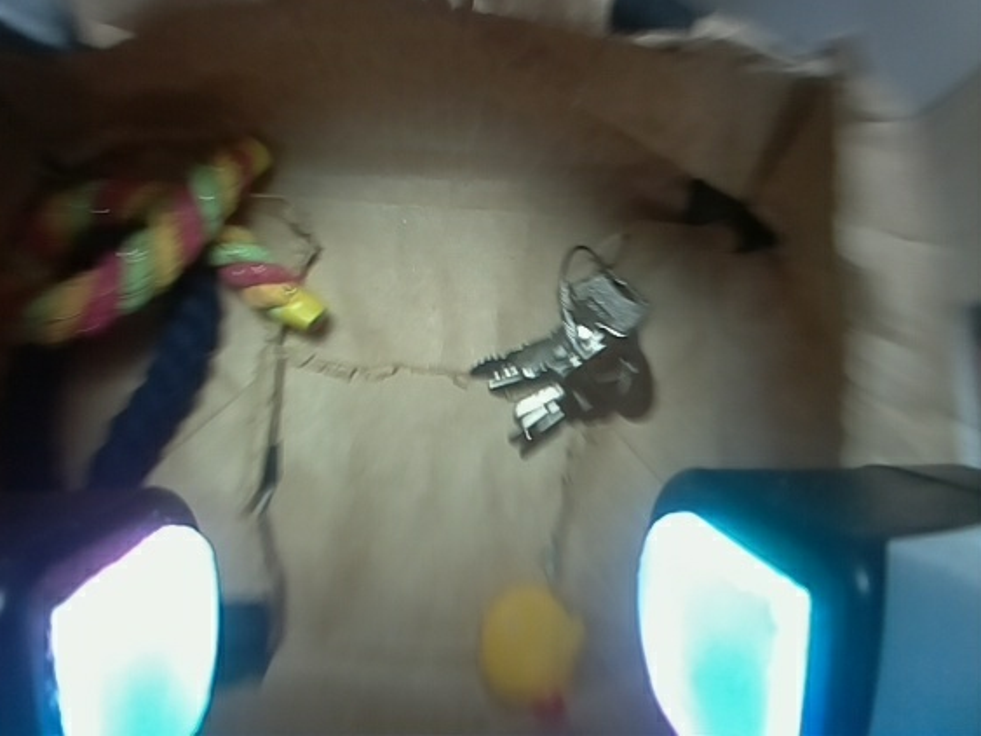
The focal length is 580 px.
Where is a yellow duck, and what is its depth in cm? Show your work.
Location: (530, 639)
Opposite edges: (479, 632), (575, 656)
Apparent size = √((575 - 479)² + (656 - 632)²) = 99 px
True size ≈ 3.0 cm
Distance from the camera = focal length × true size / apparent size = 580 × 3.0 / 99 = 17.6 cm
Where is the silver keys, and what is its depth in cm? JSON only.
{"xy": [567, 358], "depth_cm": 20.2}
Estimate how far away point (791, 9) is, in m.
0.164
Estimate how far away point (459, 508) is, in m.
0.190
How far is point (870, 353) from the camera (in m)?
0.100
